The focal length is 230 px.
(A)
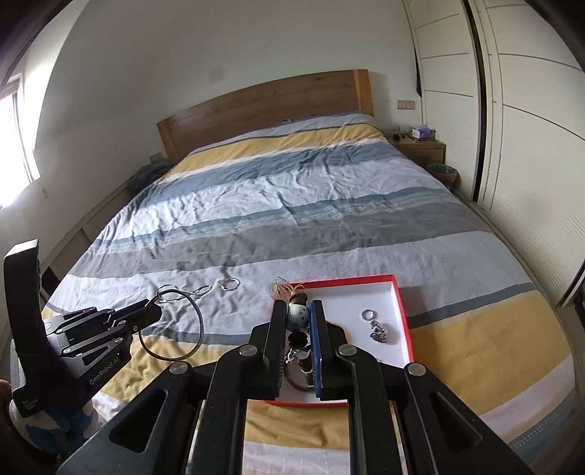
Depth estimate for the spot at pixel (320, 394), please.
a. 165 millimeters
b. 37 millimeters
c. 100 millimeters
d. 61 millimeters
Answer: d. 61 millimeters
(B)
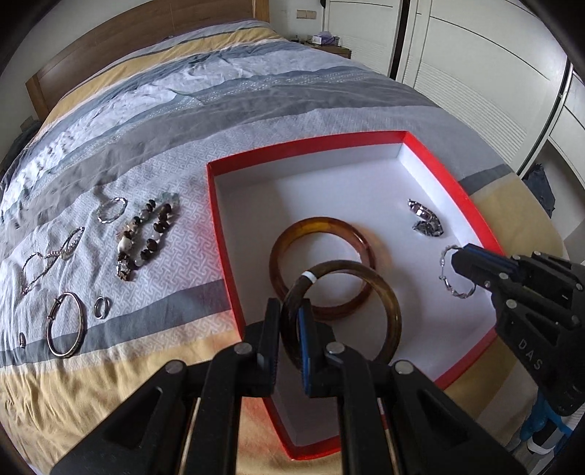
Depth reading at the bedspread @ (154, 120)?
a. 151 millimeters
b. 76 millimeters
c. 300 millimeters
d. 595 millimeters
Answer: c. 300 millimeters
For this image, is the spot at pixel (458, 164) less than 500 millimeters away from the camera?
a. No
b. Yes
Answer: b. Yes
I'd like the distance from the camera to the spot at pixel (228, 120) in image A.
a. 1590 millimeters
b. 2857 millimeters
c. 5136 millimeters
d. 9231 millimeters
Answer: a. 1590 millimeters
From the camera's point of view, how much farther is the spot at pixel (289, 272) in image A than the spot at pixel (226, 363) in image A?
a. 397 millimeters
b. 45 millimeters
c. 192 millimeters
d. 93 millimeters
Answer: a. 397 millimeters
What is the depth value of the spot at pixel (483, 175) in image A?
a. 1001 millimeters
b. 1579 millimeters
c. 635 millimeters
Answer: a. 1001 millimeters
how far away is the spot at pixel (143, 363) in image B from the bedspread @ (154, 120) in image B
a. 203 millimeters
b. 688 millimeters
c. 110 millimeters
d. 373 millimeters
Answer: d. 373 millimeters
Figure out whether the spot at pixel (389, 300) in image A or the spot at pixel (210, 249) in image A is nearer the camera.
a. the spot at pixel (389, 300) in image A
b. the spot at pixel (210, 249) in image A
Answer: a. the spot at pixel (389, 300) in image A
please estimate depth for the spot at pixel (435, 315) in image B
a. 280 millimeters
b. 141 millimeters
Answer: b. 141 millimeters
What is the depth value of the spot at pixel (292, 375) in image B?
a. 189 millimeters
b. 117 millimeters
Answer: b. 117 millimeters
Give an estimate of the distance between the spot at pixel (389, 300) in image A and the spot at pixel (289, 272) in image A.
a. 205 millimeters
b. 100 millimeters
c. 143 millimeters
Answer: a. 205 millimeters
